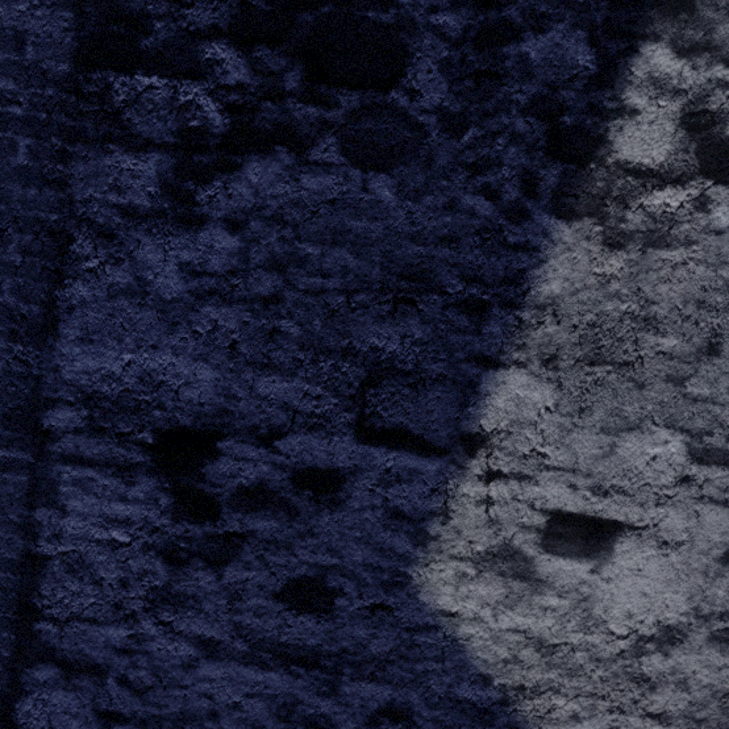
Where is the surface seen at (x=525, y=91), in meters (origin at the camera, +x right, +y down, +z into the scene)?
(0.49, -0.83, 1.30)

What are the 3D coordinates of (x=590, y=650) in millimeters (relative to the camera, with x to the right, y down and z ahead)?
(791, 1010, 1538)

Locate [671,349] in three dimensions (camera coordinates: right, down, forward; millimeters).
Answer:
(983, -49, 1410)

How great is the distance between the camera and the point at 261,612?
151cm

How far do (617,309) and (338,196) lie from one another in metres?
0.96

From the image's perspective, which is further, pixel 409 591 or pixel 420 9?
pixel 409 591

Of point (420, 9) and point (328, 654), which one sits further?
point (328, 654)

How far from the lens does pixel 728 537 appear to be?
1.49 metres

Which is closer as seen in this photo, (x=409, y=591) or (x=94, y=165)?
(x=94, y=165)

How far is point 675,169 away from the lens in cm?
134

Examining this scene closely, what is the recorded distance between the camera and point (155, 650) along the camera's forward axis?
1.52 meters

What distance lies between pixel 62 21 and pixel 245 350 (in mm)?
1162

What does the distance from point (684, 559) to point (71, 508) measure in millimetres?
2140

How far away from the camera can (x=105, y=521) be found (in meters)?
1.46

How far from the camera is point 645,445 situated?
1448 millimetres

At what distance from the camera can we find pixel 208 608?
150cm

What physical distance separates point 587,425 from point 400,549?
2.48ft

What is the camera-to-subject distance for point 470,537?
4.86 ft

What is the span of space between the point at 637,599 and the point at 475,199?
147 centimetres

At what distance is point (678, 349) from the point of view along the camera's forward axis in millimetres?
1410

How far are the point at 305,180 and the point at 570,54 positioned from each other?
0.88 meters
